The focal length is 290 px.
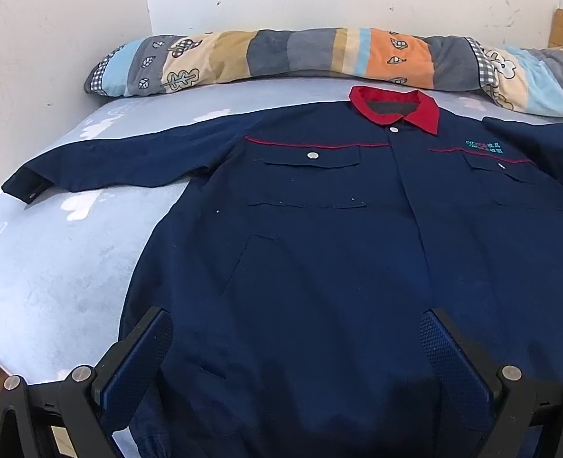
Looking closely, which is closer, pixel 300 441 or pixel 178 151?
pixel 300 441

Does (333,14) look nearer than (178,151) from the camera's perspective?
No

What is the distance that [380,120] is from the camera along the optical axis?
42.6 centimetres

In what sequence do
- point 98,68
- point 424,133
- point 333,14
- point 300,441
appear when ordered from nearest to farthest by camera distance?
point 300,441
point 424,133
point 98,68
point 333,14

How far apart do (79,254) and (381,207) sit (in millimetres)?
342

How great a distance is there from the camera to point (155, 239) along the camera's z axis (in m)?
0.271

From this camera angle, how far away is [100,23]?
752 millimetres

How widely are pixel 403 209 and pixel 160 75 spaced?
0.783 meters

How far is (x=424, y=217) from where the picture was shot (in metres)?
0.261

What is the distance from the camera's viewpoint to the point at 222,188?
0.332m

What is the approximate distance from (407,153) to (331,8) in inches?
37.91

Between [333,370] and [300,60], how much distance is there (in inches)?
27.33

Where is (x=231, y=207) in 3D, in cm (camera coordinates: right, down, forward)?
(-5.3, -2.3, 30.5)

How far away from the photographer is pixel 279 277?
23.5 centimetres

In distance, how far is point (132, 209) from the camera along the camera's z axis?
1.106ft

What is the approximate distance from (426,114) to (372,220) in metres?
0.292

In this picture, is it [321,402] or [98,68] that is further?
[98,68]

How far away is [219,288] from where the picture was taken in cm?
23.1

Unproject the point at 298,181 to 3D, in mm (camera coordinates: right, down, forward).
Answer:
(19, -54, 330)

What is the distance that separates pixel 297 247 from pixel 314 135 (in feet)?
0.722

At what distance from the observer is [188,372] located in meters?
0.185

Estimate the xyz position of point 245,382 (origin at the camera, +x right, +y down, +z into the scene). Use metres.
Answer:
(-0.025, 0.102, 0.177)

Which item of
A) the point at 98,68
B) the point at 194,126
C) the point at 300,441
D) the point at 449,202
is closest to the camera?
the point at 300,441
